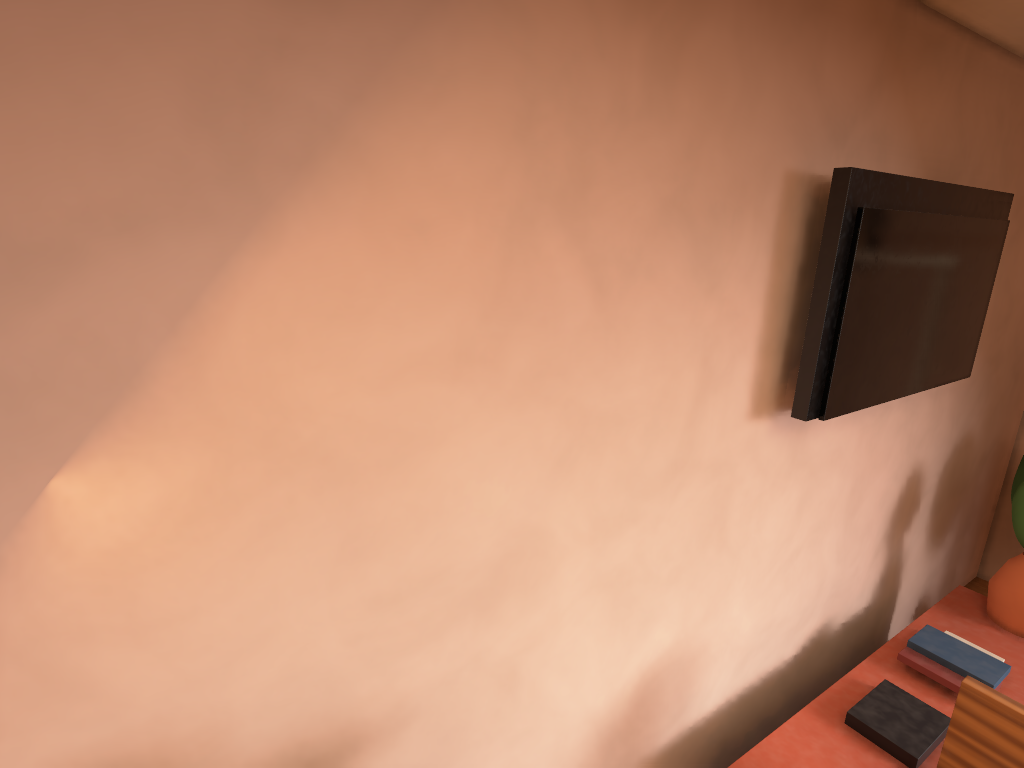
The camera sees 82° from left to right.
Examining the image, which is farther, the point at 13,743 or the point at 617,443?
the point at 617,443

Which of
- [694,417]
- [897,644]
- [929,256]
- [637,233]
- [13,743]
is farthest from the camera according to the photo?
[897,644]

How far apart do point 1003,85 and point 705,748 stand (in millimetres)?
2826

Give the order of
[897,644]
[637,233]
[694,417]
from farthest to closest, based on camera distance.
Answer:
[897,644] → [694,417] → [637,233]

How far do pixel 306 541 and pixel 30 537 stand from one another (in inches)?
15.80

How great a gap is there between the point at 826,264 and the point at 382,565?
4.673ft

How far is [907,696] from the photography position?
6.824 feet

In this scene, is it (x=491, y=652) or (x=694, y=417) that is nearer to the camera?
(x=491, y=652)

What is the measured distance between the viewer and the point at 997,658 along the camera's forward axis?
228.6 centimetres

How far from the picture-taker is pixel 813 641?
8.408 feet

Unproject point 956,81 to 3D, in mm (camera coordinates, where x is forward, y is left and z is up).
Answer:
(2074, -1577, 1073)

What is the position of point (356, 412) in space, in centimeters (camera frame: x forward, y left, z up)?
(107.8, 28.7, -5.3)

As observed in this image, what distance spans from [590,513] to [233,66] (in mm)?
1205

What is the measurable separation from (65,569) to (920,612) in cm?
403.4

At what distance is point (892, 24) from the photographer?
69.35 inches

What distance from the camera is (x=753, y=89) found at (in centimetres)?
148.0

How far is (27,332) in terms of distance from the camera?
78.1cm

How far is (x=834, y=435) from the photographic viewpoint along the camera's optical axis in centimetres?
219.9

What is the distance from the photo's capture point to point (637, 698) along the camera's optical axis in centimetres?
186.1

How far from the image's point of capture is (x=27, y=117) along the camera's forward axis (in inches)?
28.77

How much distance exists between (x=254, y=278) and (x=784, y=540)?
2035 millimetres

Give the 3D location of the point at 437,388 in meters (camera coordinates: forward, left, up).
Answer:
(1.164, 0.148, -0.009)

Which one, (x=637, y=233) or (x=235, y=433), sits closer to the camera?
(x=235, y=433)
